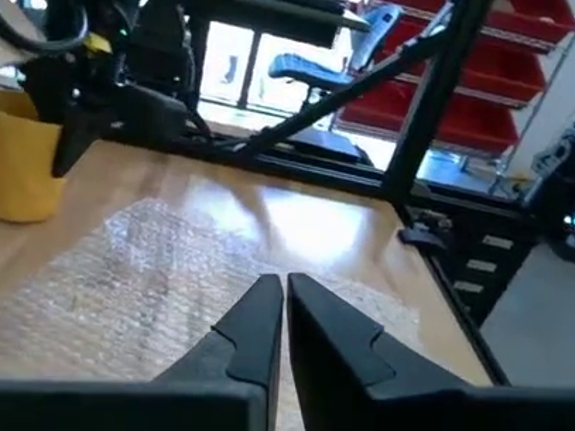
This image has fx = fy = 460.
Can you measure the spot at (348, 420) to the spot at (105, 117)? (in centimetres) Spell it out. thirty-five centimetres
Which one is closer to the lens, the spot at (311, 222) or the spot at (105, 117), in this image? the spot at (105, 117)
i need the depth for the spot at (464, 105)
(in centimetres) Spell it out. three hundred twenty-five centimetres
What's the depth to the spot at (348, 420)? (in centimetres) Spell it out. seven centimetres
how far is it the spot at (352, 182) to the spot at (311, 222)
(in centimetres) Spell it out. fourteen centimetres
Relative to the camera, is the spot at (132, 105) nearer than the spot at (352, 182)? yes
